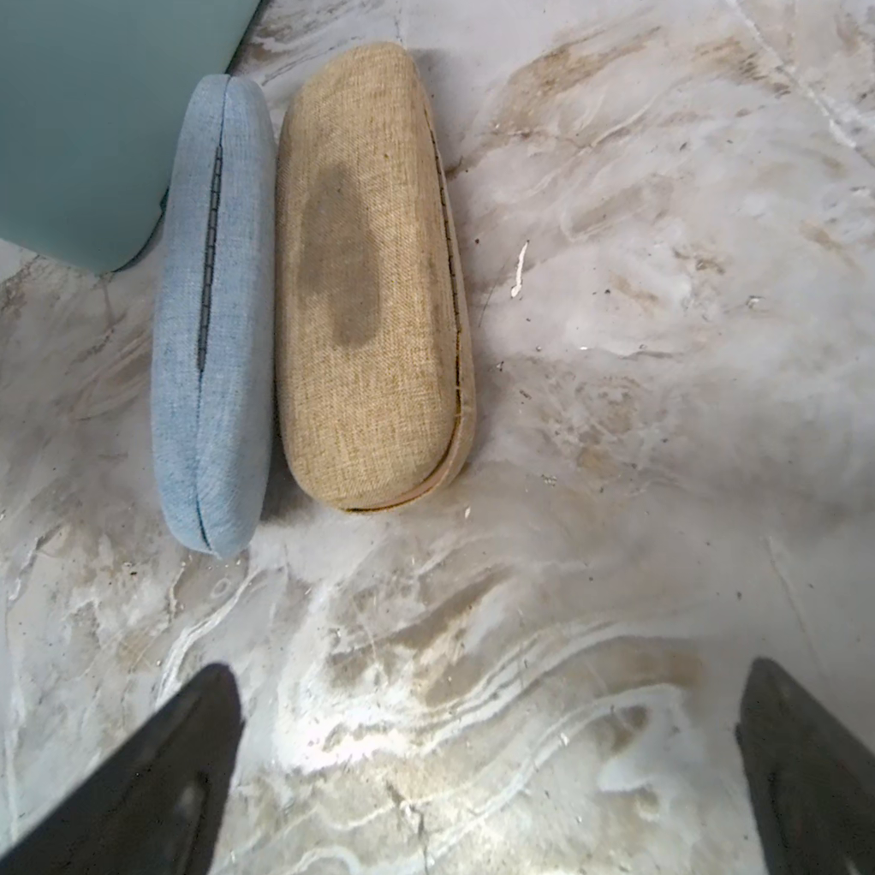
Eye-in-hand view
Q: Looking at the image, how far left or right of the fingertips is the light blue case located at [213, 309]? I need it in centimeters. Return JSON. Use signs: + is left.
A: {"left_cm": 8.5}
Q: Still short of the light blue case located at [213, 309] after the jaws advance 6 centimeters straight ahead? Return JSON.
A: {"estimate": true}
